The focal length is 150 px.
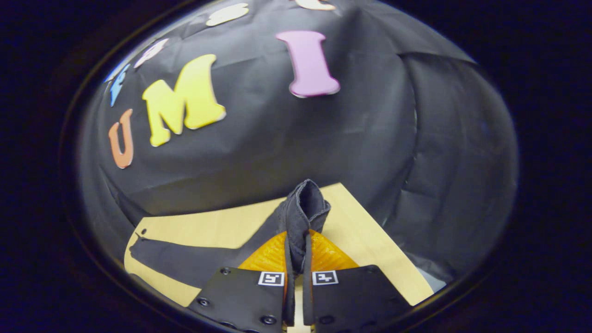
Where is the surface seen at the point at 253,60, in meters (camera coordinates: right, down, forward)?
(-0.151, -0.429, 0.364)

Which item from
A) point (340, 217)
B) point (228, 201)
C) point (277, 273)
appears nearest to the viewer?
point (277, 273)

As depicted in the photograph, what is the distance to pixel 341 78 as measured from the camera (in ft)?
1.413

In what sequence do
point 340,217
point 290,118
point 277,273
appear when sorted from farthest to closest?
point 290,118
point 340,217
point 277,273

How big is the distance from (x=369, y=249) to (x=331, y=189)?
0.306 metres

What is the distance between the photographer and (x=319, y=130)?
0.511 metres

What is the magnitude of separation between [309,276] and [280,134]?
48.0cm

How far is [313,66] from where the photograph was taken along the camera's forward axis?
15.69 inches

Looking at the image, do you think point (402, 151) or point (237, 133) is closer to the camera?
point (237, 133)

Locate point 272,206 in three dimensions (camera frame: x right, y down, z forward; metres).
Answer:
(-0.087, 0.145, 0.504)

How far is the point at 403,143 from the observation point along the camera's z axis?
1.810ft

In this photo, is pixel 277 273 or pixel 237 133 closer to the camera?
pixel 277 273

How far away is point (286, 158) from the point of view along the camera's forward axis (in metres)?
0.535

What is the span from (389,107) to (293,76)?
0.409m

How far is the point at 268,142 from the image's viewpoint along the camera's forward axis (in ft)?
1.621

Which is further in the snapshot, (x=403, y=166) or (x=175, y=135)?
(x=403, y=166)

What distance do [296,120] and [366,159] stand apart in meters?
0.339

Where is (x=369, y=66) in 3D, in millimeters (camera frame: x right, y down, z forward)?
(290, -472, 405)

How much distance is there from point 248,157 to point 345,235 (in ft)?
1.368

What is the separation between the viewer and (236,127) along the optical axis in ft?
1.480

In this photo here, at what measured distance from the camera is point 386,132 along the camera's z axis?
533mm

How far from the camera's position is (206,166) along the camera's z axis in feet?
1.585

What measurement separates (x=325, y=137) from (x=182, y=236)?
26.69 inches
